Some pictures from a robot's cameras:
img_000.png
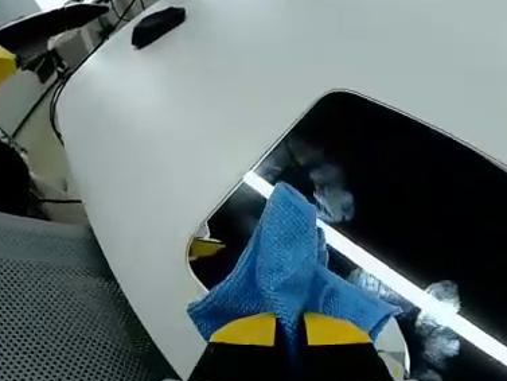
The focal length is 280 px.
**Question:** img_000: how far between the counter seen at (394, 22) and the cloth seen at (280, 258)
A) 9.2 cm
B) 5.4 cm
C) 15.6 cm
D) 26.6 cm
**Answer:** D

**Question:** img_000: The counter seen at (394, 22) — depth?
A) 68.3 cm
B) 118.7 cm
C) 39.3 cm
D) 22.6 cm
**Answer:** D

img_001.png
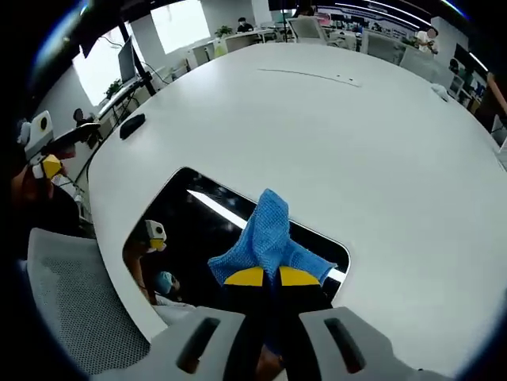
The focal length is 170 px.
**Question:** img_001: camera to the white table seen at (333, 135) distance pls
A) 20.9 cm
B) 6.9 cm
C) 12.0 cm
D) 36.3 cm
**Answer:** A

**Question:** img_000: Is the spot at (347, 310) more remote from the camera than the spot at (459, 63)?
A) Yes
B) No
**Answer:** B

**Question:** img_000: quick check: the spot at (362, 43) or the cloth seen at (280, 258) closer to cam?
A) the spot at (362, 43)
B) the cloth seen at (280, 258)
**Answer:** B

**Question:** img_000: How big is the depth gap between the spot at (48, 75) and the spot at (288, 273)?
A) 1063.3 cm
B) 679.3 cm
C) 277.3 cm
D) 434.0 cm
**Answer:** C

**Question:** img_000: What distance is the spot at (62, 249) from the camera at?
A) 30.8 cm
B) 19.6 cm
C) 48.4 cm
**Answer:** B

